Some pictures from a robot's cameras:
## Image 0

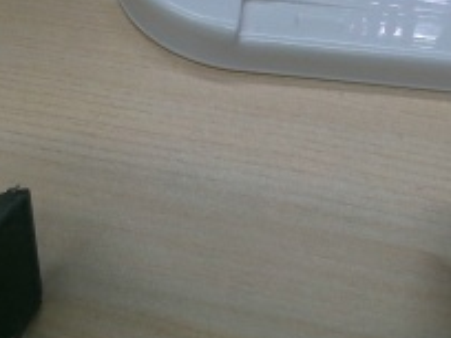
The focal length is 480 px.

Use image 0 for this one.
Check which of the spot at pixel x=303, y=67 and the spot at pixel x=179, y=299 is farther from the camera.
For the spot at pixel x=303, y=67 versus the spot at pixel x=179, y=299, the deeper object is the spot at pixel x=303, y=67.
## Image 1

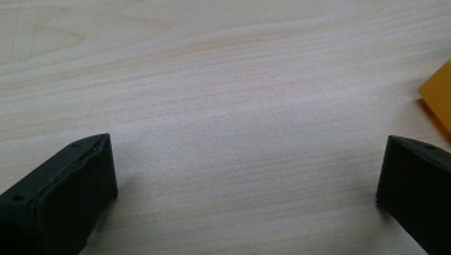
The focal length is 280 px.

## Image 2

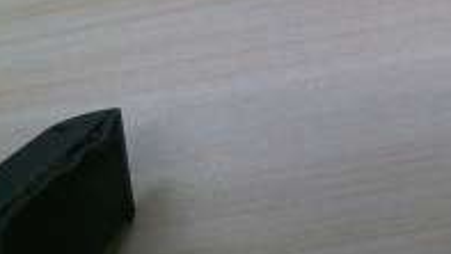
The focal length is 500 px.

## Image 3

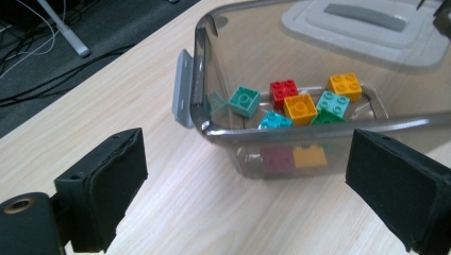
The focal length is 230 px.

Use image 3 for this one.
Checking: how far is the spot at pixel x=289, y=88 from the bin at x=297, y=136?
Measured in 3D, the distance from the spot at pixel x=289, y=88 to the bin at x=297, y=136 is 6.7 inches.
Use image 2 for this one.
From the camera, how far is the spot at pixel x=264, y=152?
The distance between the lens and the spot at pixel x=264, y=152 is 4.1 inches.
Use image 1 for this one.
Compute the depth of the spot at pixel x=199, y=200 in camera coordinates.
Measured from the camera, the spot at pixel x=199, y=200 is 3.8 inches away.
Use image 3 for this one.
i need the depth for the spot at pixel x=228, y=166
The photo places the spot at pixel x=228, y=166 at a depth of 11.1 inches.
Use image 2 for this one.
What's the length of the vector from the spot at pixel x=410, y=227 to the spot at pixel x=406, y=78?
The vector from the spot at pixel x=410, y=227 to the spot at pixel x=406, y=78 has a length of 1.3 inches.
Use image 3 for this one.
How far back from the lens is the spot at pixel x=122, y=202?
The spot at pixel x=122, y=202 has a depth from the camera of 3.0 inches.
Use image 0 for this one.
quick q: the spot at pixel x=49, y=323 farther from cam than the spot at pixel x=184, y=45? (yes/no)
No
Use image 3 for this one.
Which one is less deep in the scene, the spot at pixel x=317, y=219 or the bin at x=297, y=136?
Measured from the camera, the closer of the spot at pixel x=317, y=219 and the bin at x=297, y=136 is the bin at x=297, y=136.
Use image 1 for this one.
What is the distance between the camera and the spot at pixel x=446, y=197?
The camera's distance to the spot at pixel x=446, y=197 comes out to 2.6 inches.
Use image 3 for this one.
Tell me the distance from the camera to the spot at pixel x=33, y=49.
The camera is separated from the spot at pixel x=33, y=49 by 62.6 inches.
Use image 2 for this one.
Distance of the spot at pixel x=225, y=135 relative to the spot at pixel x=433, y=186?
Going straight from the spot at pixel x=433, y=186 to the spot at pixel x=225, y=135 covers 1.8 inches.
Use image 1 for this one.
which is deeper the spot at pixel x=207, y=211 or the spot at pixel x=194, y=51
As for the spot at pixel x=207, y=211 and the spot at pixel x=194, y=51, the farther away is the spot at pixel x=194, y=51.
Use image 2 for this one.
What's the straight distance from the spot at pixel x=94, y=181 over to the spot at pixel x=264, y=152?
The real-world distance between the spot at pixel x=94, y=181 and the spot at pixel x=264, y=152 is approximately 1.5 inches.
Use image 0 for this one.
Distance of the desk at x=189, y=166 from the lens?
The camera's distance to the desk at x=189, y=166 comes out to 4.4 inches.
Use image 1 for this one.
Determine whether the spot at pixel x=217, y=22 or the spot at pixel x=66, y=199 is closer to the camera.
Between the spot at pixel x=217, y=22 and the spot at pixel x=66, y=199, the one more in the foreground is the spot at pixel x=66, y=199.
